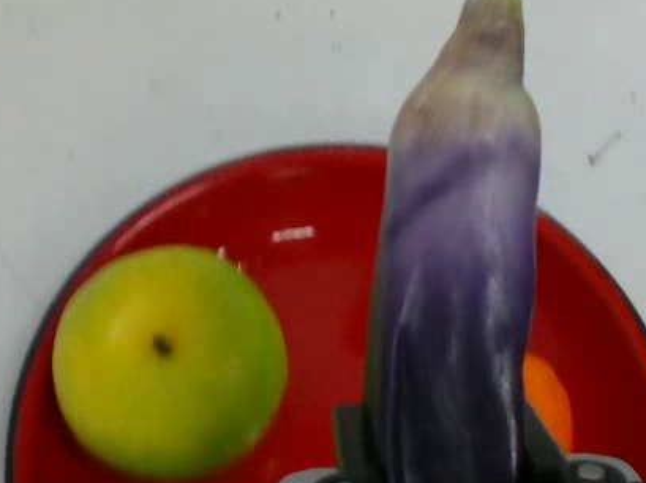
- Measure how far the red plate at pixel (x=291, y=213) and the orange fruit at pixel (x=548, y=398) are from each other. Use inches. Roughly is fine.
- The distance is about 5 in.
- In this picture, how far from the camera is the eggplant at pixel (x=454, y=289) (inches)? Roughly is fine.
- It's roughly 6 in from the lens.
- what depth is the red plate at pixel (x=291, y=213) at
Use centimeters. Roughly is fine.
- The red plate at pixel (x=291, y=213) sits about 38 cm away.
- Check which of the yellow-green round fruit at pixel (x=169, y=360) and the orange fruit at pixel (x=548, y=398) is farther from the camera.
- The farther one is the orange fruit.
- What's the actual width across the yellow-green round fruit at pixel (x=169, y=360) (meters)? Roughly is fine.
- I'd put it at 0.08 m.
